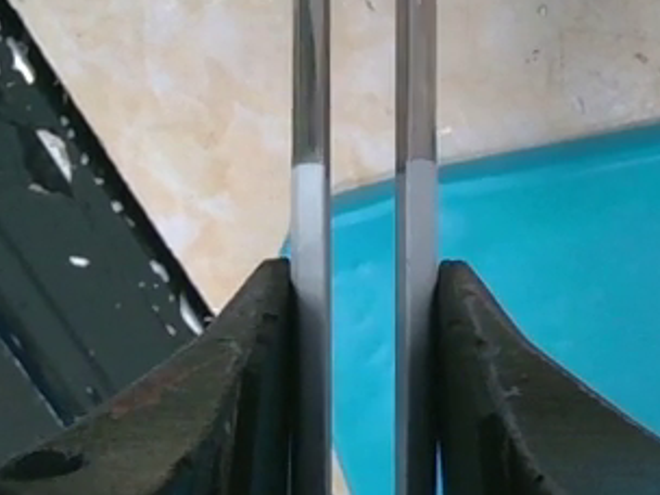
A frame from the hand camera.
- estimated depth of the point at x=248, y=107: 10.6 inches
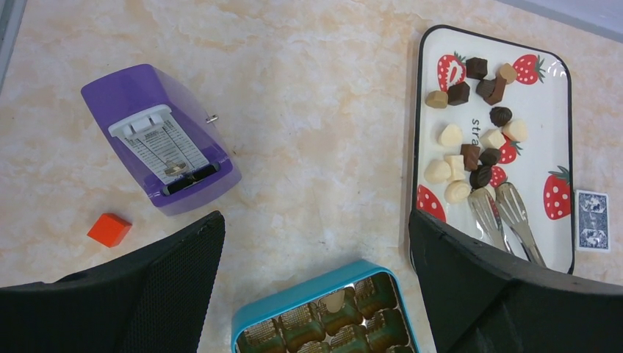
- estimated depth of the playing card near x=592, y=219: 18.4 inches
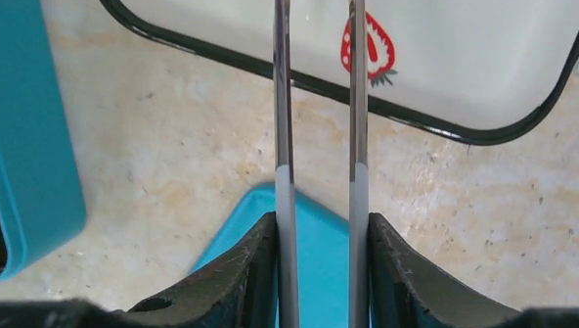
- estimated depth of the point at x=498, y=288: 10.3 inches
